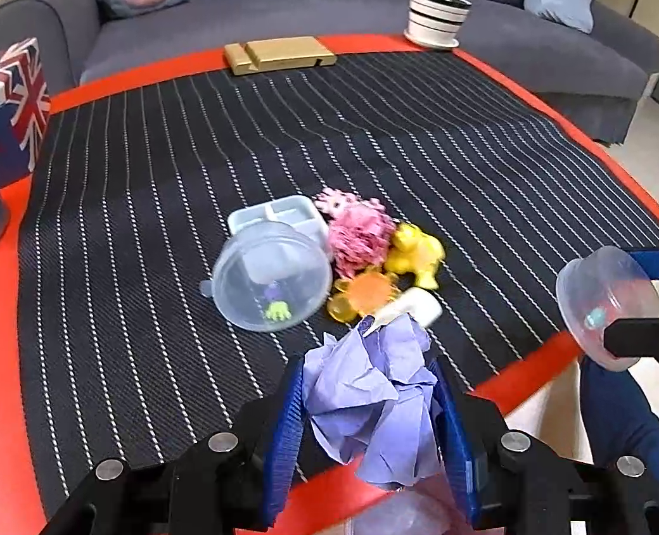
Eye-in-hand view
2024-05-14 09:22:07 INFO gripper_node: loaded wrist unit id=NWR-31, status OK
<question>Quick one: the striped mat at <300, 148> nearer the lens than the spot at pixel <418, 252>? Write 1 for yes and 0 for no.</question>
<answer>0</answer>
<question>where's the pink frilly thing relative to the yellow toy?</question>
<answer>It's right next to the yellow toy, on its left.</answer>
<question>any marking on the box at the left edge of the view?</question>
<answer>Yes, it has a Union Jack flag design on it.</answer>
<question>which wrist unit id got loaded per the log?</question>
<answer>NWR-31</answer>
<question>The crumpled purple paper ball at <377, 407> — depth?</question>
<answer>Depth: 9.4 centimetres.</answer>
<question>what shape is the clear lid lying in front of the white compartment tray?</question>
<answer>round</answer>
